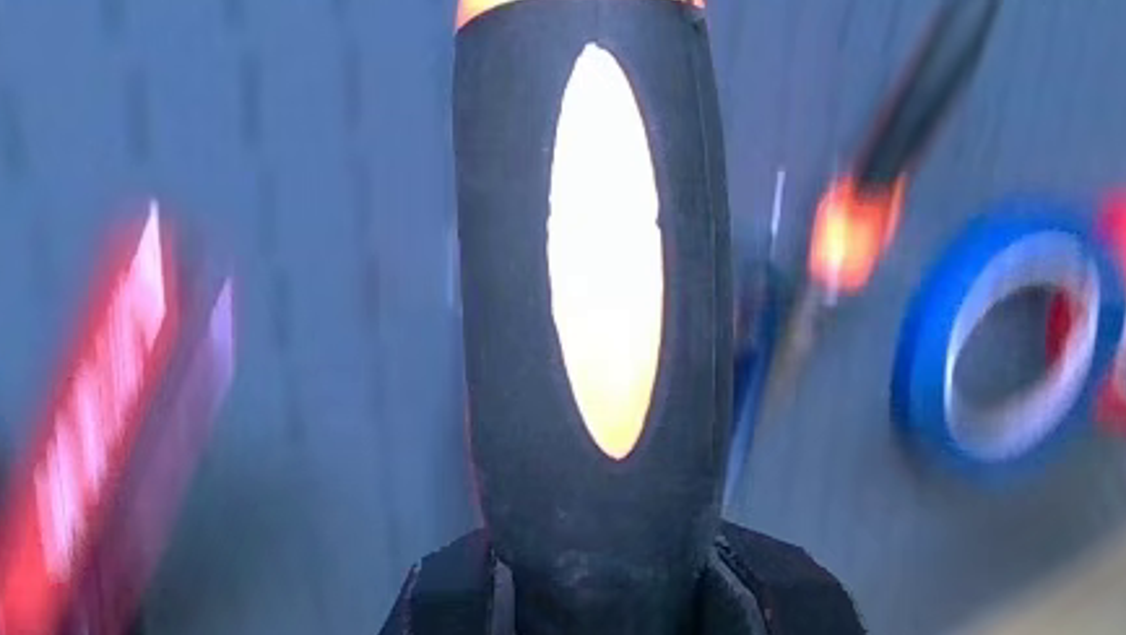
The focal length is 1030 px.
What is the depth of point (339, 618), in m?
0.32
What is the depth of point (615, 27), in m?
0.09
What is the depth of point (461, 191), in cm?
9.4
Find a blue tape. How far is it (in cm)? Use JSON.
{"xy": [1015, 248], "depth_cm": 41.8}
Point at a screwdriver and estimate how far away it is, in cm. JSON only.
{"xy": [589, 136], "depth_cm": 8.6}
